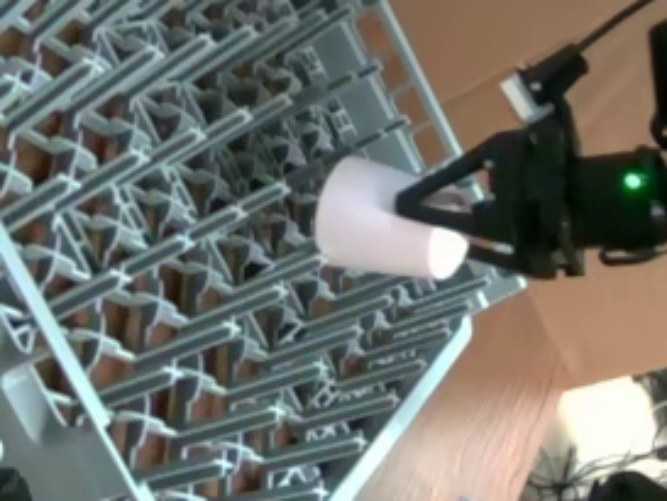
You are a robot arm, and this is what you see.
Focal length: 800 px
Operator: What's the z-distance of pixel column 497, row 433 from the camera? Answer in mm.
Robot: 828 millimeters
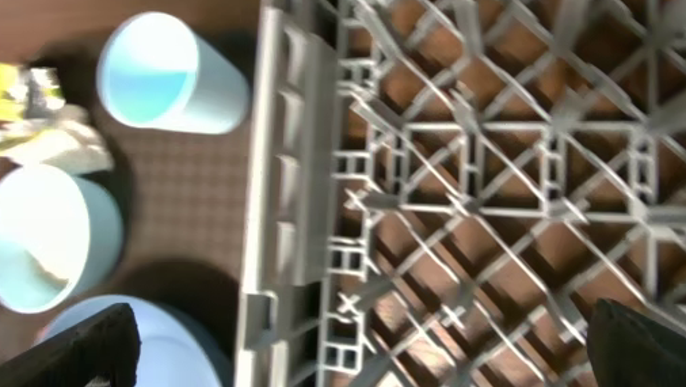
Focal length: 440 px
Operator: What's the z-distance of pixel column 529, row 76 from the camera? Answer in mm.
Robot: 274 millimeters
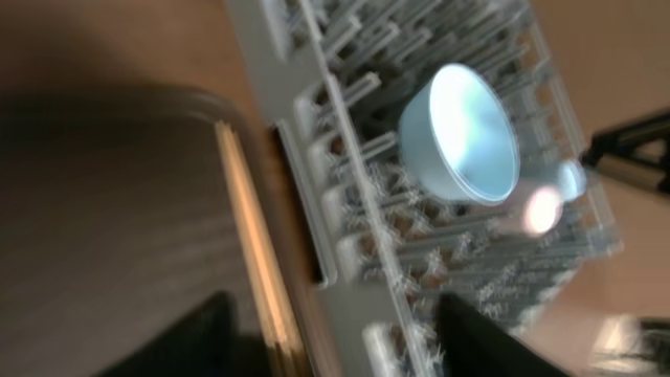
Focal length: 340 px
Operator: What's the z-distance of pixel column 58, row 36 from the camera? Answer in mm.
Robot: 244 millimeters
